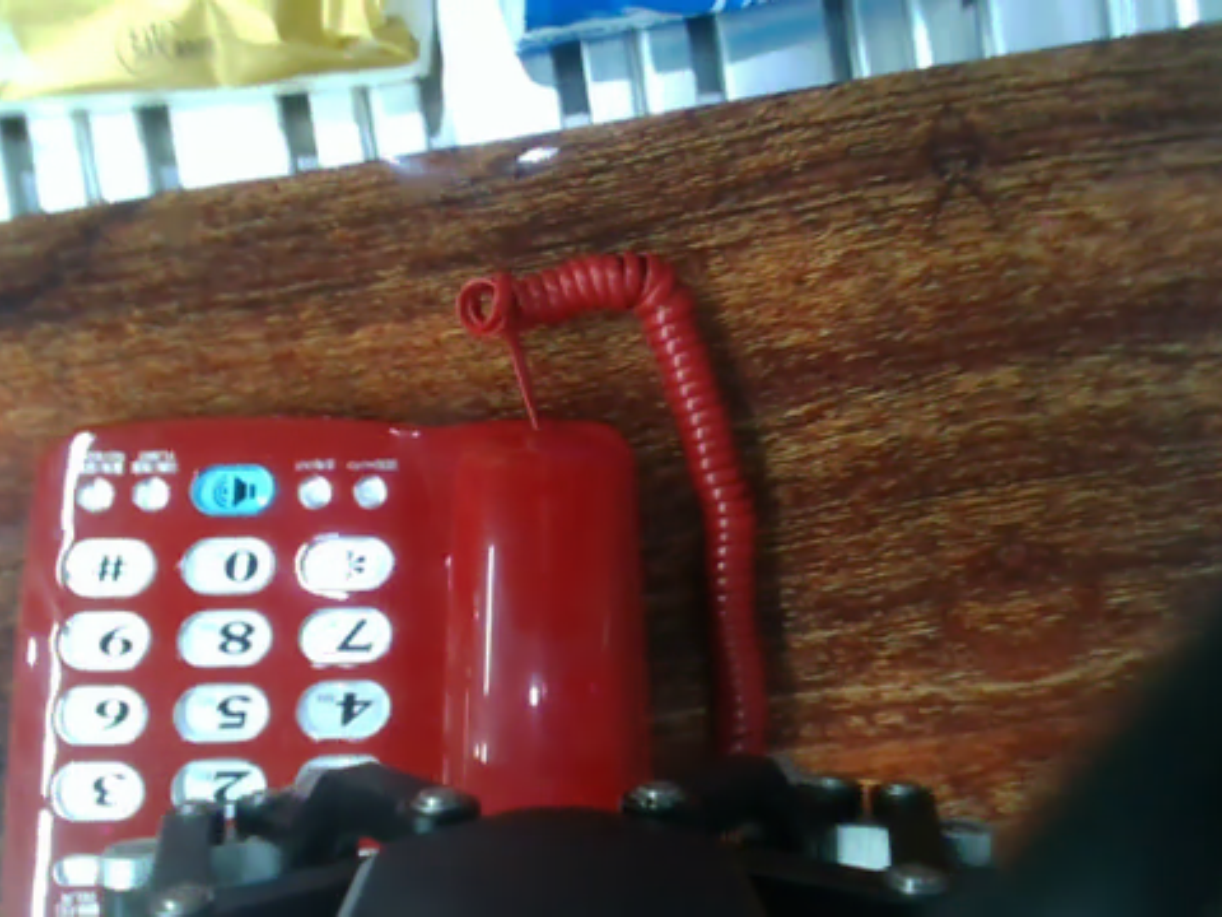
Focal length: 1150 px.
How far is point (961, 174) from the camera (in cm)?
33.4
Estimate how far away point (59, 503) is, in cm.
29.9
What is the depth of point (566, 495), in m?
0.294
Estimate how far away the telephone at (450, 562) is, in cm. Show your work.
Physical size ≈ 19.6 cm
Endpoints: (17, 652), (748, 501)
Apparent size = √((748 − 17)² + (652 − 501)²) = 746 px
Distance from the camera = focal length × physical size ÷ apparent size = 1150 × 19.6 ÷ 746 = 30.2 cm
